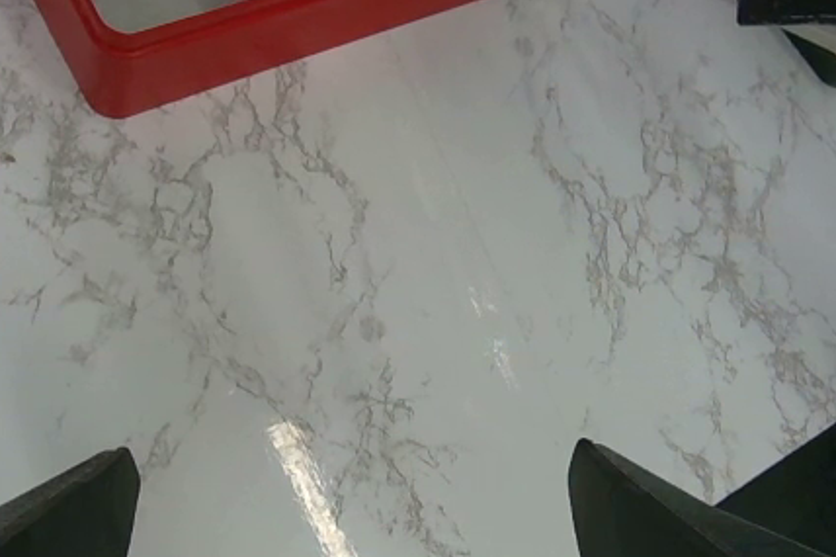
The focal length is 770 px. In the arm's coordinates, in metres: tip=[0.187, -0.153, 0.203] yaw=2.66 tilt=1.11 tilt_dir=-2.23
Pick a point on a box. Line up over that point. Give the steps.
Box: pixel (290, 26)
Spot straight below the gripper: (200, 497)
Gap right in the image ≈ 0.025 m
Gap up in the image ≈ 0.204 m
Image right, in the arm's axes = (cos(yaw), sin(yaw)) = (cos(2.66), sin(2.66)) = (-0.886, 0.463)
Image up, in the arm's axes = (-sin(yaw), cos(yaw)) = (-0.463, -0.886)
Move = gap right × image right + gap up × image up = 0.025 × (-0.886, 0.463) + 0.204 × (-0.463, -0.886) = (-0.117, -0.169) m
Target = tip + move = (0.187, -0.153) + (-0.117, -0.169) = (0.070, -0.322) m
Length of the move = √((-0.117)² + (-0.169)²) = 0.206 m
Lined up before the move (within 0.02 m)? 0.206 ≥ 0.02, so no
